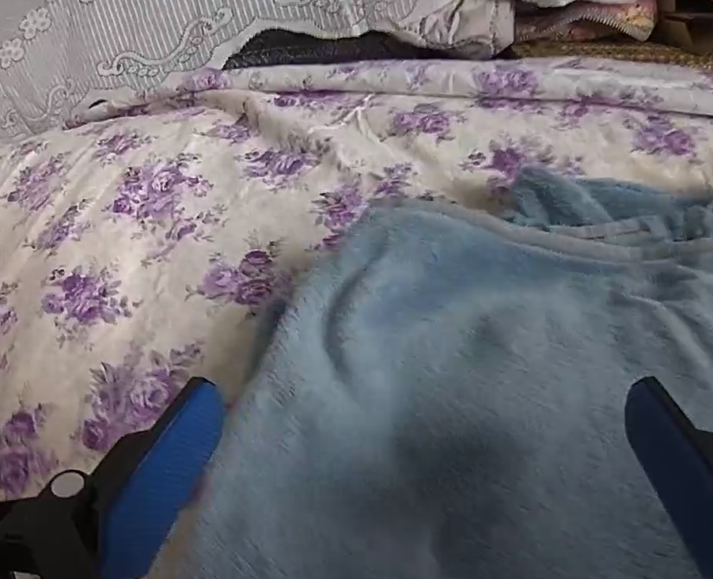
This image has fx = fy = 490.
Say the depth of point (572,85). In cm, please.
27.9 cm
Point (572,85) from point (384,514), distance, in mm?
284 mm
